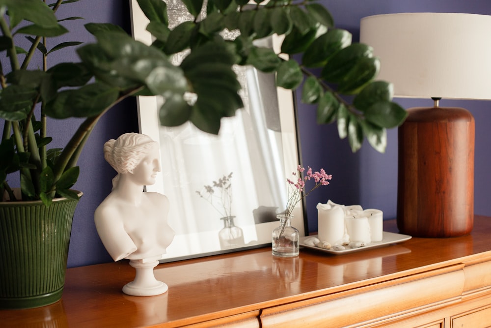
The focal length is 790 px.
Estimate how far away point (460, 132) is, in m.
1.919
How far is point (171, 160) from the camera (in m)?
1.730
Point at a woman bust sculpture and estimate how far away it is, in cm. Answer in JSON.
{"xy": [134, 208], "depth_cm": 149.6}
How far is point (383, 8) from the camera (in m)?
2.163
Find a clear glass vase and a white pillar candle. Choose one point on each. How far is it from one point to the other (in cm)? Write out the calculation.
Clear glass vase: at (285, 238), depth ≈ 173.2 cm
White pillar candle: at (330, 223), depth ≈ 178.4 cm
Difference in the image plane ≈ 10.9 cm
Depth difference = 178.4 − 173.2 = 5.2 cm
Total distance = √(difference in the image plane² + depth difference²) = √(10.9² + 5.2²) = 12.1 cm
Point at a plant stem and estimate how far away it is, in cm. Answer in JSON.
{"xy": [81, 138], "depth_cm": 125.3}
